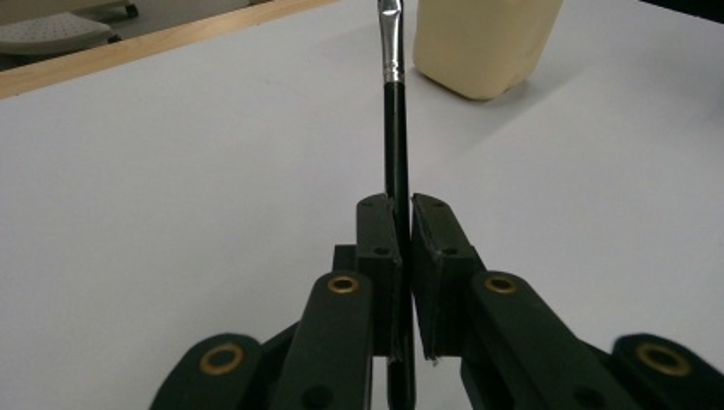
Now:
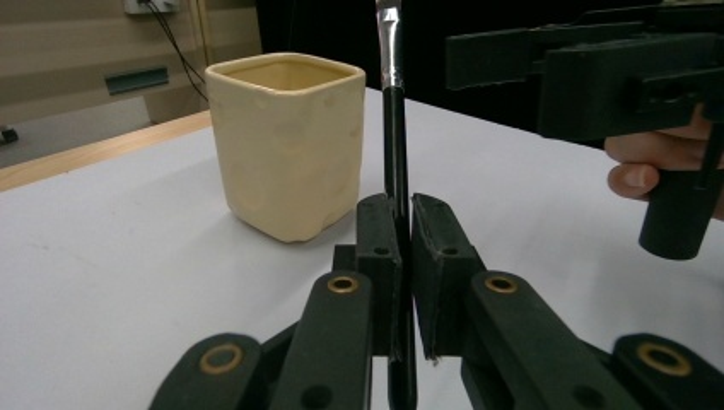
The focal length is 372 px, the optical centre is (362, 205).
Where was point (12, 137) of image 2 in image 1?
[134, 12]
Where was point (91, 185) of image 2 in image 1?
[281, 37]
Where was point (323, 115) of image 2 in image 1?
out of view
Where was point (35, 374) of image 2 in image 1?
[300, 166]
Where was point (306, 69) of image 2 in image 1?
out of view
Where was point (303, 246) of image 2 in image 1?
[484, 105]
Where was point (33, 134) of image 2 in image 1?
[148, 11]
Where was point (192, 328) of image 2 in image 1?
hidden
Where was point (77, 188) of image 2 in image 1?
[272, 39]
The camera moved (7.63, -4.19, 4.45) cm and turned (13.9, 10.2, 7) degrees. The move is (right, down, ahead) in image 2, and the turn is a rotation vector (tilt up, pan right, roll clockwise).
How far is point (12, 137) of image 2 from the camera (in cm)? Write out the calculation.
In image 1: (134, 12)
Lens distortion: small
With the camera's turn undone = (134, 12) rotated by (-13.9, -10.2, -7) degrees = (38, 131)
Disparity in x = 38 - 12 = 26 px
Pixels from centre = 38 - 362 = -324 px
Depth = (focal length × move right - pixels from centre × move ahead) / disparity = (372 × 7.63 - (-324) × 4.45) / 26 = (2838.36 - (-1441.8)) / 26 = 4280.16 / 26 = 164.6 cm
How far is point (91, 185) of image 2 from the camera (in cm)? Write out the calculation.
In image 1: (281, 37)
Lens distortion: small
With the camera's turn undone = (281, 37) rotated by (-13.9, -10.2, -7) degrees = (202, 145)
Disparity in x = 202 - 91 = 111 px
Pixels from centre = 202 - 362 = -160 px
Depth = (focal length × move right - pixels from centre × move ahead) / disparity = (372 × 7.63 - (-160) × 4.45) / 111 = (2838.36 - (-712)) / 111 = 3550.36 / 111 = 32.0 cm
